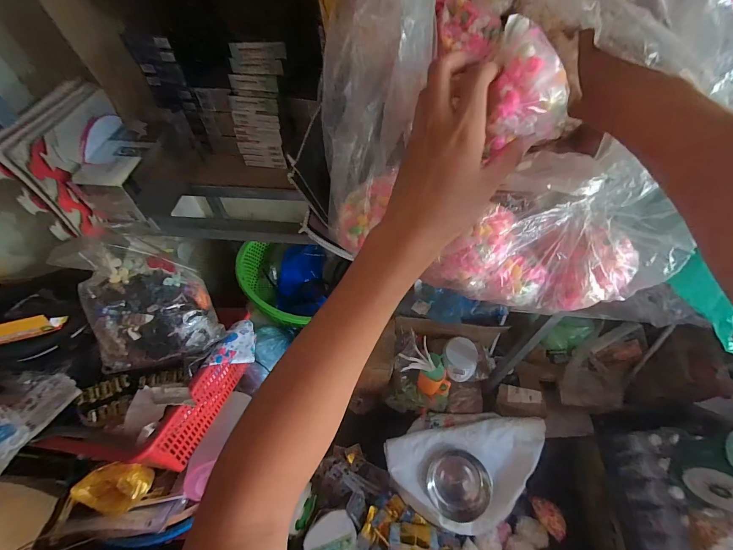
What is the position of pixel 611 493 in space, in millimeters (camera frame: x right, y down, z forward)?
(846, 752, 1079)

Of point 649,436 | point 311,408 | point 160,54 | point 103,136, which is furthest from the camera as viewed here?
point 649,436

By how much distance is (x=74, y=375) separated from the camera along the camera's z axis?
683 millimetres

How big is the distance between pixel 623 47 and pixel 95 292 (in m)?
0.814

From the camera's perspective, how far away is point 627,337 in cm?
124.2

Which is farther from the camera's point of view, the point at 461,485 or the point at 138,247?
the point at 461,485

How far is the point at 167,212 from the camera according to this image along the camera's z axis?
0.609 m

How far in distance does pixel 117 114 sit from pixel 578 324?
146.8 cm

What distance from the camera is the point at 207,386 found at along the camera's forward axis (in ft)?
2.256

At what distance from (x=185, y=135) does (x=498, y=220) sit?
26.22 inches

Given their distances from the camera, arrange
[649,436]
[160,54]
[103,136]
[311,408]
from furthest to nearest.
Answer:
[649,436], [160,54], [103,136], [311,408]

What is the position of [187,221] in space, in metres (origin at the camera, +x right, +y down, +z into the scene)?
(-0.382, -0.115, 0.670)

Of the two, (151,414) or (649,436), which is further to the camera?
(649,436)

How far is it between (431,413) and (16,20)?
158.6cm

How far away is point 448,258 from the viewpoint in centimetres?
32.7

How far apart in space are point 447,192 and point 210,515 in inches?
10.99

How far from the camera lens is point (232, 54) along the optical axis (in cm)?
61.8

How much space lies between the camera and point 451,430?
3.568 feet

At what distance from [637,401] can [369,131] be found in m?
1.522

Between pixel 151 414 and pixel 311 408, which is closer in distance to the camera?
pixel 311 408

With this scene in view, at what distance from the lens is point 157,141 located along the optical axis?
0.591m

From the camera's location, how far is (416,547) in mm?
1005

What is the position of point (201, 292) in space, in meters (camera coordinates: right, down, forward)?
(-0.375, 0.040, 0.712)
